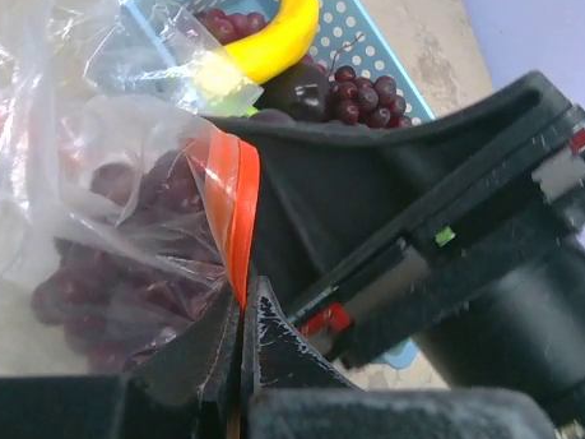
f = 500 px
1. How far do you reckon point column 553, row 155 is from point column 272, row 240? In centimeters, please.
Approximately 8.6 cm.
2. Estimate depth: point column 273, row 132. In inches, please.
Approximately 6.4 in.
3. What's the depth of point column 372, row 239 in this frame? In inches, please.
Around 5.4 in.
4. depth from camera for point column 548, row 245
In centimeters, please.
11.2 cm from the camera.
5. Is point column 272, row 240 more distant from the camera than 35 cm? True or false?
False.
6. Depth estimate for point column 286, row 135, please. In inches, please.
I'd say 6.3 in.
